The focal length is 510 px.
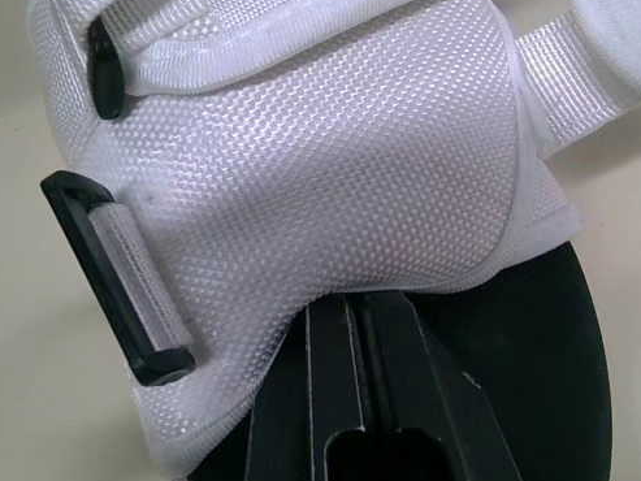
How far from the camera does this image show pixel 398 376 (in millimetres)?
65

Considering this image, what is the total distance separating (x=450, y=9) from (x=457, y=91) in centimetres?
1.6

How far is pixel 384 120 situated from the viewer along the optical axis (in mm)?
86

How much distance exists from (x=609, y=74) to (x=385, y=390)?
0.244 feet

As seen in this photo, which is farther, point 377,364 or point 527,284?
point 527,284

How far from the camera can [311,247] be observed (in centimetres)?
8.3

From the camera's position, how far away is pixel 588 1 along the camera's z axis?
92mm

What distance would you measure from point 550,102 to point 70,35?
8.7 cm

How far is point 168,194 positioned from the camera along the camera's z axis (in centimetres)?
8.2

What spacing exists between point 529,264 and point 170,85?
76mm

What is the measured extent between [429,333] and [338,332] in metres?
0.013

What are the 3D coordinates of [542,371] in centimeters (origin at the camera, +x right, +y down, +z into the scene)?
(4.3, 2.5, 9.8)

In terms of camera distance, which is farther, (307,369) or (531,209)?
(531,209)

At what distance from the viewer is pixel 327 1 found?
3.31 inches

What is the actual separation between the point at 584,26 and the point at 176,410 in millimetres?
98

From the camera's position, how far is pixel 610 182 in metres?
0.139

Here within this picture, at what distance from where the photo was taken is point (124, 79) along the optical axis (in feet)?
0.274

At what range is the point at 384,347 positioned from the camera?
69 mm

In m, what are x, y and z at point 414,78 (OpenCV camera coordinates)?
(0.016, -0.028, 0.089)

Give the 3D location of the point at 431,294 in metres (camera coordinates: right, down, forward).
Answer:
(0.021, 0.010, 0.095)
